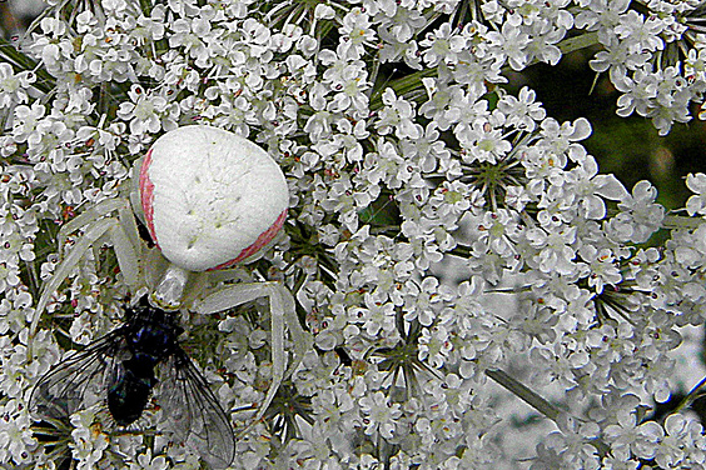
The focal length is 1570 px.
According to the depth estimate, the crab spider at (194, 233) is 7 cm from the camera.
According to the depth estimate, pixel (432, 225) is 8 cm from the camera.
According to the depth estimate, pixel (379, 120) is 8 cm from the camera.
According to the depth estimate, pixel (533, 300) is 8 cm from the camera.
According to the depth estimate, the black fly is 7 cm from the camera.
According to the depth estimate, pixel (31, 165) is 8 cm from the camera.
